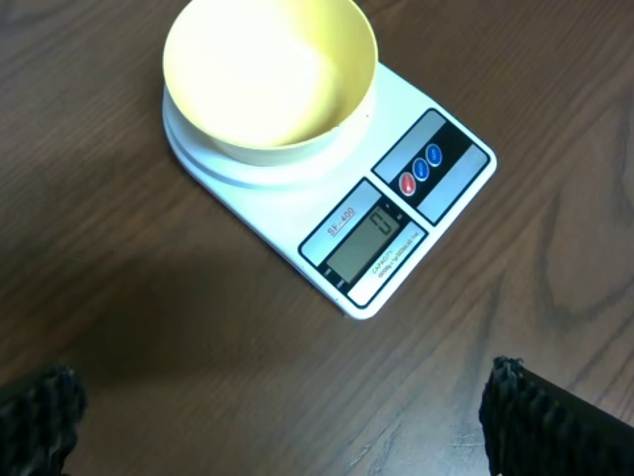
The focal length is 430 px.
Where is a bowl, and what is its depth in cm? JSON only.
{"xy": [270, 73], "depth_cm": 28.0}
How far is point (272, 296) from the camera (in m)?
0.276
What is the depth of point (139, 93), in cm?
32.7
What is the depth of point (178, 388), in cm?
25.8
